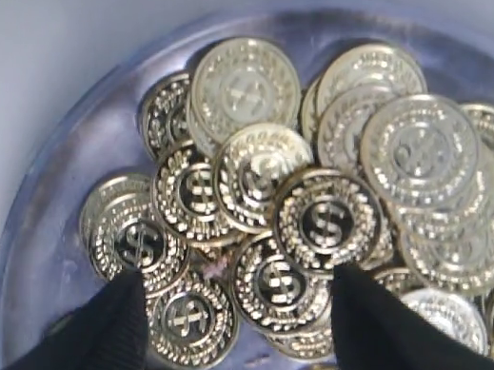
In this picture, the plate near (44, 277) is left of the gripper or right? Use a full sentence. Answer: The side of the gripper that the plate near (44, 277) is on is the left.
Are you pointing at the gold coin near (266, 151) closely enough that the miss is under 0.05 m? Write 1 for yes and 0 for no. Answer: 1
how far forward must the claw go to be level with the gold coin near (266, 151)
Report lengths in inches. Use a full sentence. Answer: Projected onto the approach axis, the distance from the fingertips to the gold coin near (266, 151) comes to 1.6 in.
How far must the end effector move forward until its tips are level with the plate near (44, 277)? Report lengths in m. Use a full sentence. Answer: The axial distance from the jaws to the plate near (44, 277) is 0.035 m.
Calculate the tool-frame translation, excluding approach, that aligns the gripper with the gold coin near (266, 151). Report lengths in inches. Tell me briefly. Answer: Shift 0.4 in right and 1.1 in up.
